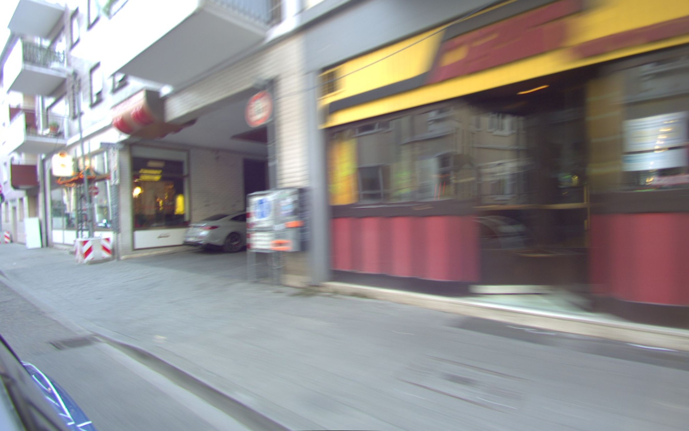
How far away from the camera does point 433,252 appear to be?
477 centimetres

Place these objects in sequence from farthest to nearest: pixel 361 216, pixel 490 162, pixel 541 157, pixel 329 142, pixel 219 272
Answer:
1. pixel 490 162
2. pixel 219 272
3. pixel 329 142
4. pixel 361 216
5. pixel 541 157

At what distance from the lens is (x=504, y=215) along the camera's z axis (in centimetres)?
525

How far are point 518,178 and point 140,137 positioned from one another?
1068cm

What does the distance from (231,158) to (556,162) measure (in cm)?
1286

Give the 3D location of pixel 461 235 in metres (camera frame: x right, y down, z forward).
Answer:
(1.53, 0.26, 4.49)

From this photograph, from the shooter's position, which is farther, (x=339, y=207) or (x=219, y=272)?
(x=219, y=272)

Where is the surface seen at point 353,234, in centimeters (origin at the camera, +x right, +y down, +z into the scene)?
(23, 31, 561)

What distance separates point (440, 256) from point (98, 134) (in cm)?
1300

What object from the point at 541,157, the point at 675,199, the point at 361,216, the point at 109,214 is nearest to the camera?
the point at 675,199

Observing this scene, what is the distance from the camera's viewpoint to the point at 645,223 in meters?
3.38

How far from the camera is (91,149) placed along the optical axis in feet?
43.6

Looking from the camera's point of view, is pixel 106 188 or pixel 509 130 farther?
pixel 106 188

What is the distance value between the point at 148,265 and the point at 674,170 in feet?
37.1

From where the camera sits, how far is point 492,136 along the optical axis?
8.17 m

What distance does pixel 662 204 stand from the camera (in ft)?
10.8

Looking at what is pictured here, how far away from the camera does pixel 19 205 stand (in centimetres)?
2225

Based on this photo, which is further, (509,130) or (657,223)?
(509,130)

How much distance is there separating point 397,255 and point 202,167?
36.2 ft

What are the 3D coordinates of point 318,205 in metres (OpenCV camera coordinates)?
(-0.35, -0.14, 5.90)

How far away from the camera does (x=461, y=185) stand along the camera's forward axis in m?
4.52

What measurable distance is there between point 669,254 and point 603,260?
538mm

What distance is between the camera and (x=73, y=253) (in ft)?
45.1
